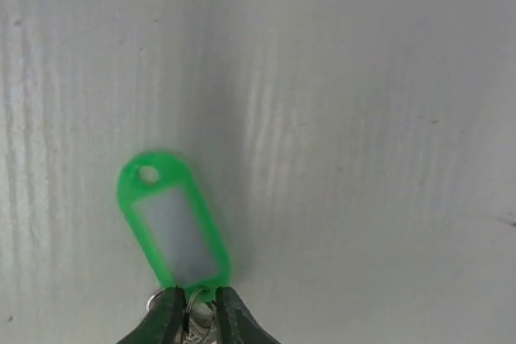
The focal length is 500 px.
Is the green tag seen at (162, 205)'s width under 2in? Yes
From this vantage point, how far off is the green tag seen at (162, 205)? ~5.6in
What length does the green tag seen at (162, 205) have? ~1.9in
